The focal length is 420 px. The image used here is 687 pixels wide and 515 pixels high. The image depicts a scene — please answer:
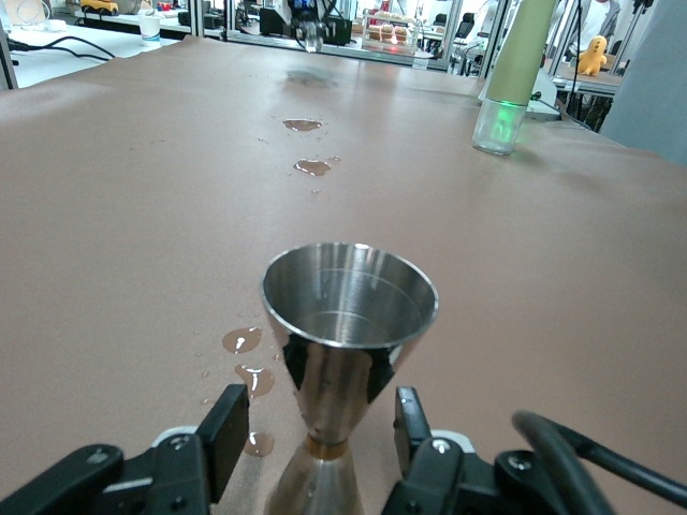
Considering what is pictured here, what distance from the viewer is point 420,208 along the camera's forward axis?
470mm

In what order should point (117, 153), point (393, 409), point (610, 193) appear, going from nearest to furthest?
point (393, 409)
point (117, 153)
point (610, 193)

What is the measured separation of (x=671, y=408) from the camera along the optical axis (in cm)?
25.7

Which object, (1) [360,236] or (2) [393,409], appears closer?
(2) [393,409]

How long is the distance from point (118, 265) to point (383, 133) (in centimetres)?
54.4

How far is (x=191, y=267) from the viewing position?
315 mm

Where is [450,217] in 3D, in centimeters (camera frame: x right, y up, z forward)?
(11.5, 5.0, 46.1)

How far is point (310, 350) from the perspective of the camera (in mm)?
100

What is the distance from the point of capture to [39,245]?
31.2cm

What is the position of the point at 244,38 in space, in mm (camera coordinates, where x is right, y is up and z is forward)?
(-522, 1140, 2102)

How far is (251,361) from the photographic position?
0.244 m

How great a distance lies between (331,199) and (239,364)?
0.851ft

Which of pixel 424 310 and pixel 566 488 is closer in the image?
pixel 566 488

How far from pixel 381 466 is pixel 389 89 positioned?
1.124m

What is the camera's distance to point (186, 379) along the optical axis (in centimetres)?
22.6

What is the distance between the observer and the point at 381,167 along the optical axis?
0.575 m

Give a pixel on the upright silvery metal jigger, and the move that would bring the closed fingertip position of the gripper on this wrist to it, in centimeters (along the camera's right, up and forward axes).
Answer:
(346,354), offset (1.0, 4.1, -6.7)

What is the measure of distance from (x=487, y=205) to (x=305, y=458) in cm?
43.0
